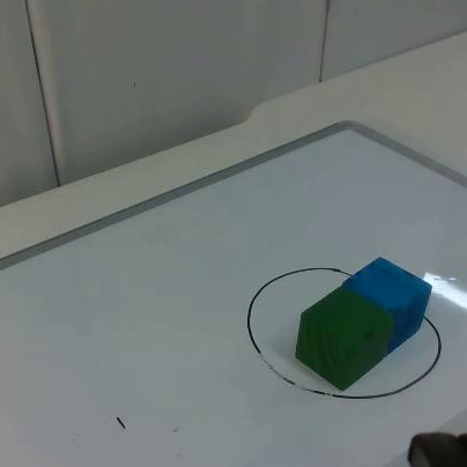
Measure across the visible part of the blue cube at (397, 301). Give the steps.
Actual size ≈ 6.3 cm
Opposite edges: (371, 263), (417, 329)
Size in the image = sqrt((417 - 371)^2 + (329 - 263)^2) = 80 px
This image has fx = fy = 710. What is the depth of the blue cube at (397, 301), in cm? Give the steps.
Depth = focal length * actual size / size in the image = 710 * 6.3 / 80 = 55.9 cm
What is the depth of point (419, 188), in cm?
73.3
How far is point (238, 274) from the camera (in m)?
0.63
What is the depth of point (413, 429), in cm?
49.7
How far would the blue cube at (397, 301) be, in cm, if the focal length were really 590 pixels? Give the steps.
Depth = focal length * actual size / size in the image = 590 * 6.3 / 80 = 46.5 cm
